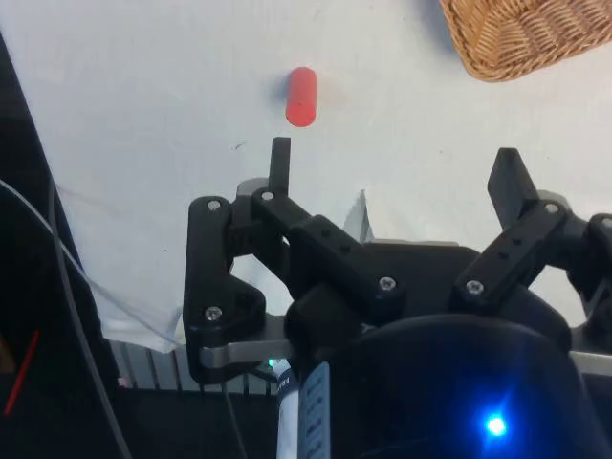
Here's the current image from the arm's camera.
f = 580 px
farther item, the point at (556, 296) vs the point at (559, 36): The point at (556, 296)
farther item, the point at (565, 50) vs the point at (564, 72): The point at (564, 72)
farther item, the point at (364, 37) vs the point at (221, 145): The point at (221, 145)
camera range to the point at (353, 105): 24.1 inches
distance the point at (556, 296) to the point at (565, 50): 17.0 inches
